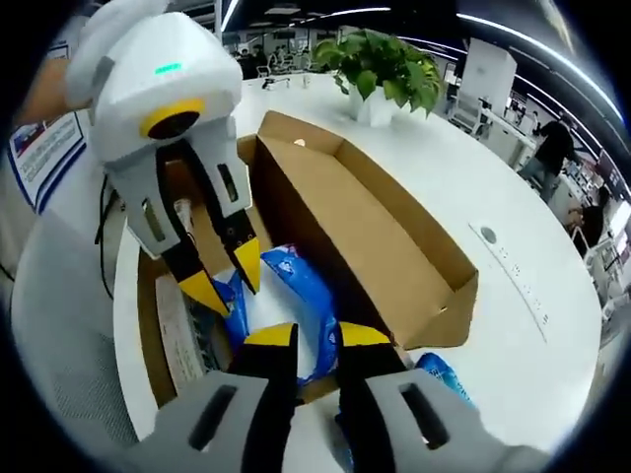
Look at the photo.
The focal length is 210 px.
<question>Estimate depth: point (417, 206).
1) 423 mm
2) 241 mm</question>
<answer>2</answer>
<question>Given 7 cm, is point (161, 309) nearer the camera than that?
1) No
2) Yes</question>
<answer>1</answer>
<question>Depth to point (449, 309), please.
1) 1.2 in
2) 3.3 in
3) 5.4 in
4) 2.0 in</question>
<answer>3</answer>
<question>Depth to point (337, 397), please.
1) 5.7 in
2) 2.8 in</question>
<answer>1</answer>
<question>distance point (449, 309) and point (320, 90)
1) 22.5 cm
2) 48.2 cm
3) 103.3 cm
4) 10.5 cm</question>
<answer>3</answer>
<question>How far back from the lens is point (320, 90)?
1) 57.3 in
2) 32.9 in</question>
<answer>2</answer>
